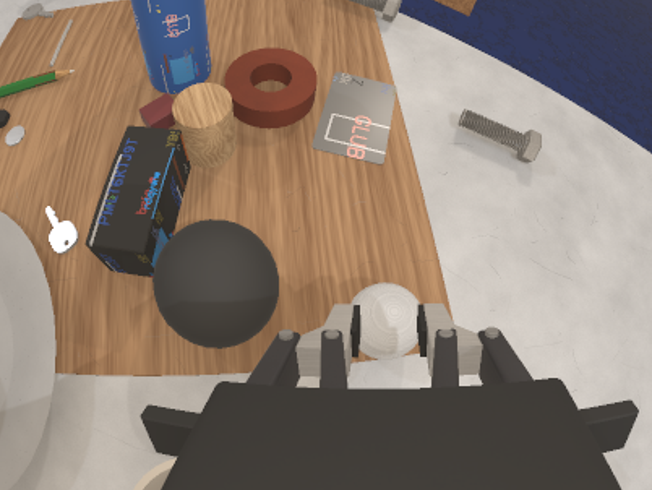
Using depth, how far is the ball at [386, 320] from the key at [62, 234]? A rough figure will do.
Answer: About 217 mm
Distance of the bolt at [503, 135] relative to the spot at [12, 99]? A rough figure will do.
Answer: About 433 mm
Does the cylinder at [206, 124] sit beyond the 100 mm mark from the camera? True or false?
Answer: True
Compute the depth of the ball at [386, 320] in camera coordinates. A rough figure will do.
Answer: About 203 mm
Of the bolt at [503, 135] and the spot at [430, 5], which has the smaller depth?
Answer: The bolt at [503, 135]
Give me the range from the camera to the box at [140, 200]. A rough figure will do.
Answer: About 216 mm
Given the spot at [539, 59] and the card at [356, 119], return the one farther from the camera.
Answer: The spot at [539, 59]
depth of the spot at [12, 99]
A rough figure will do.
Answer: About 285 mm
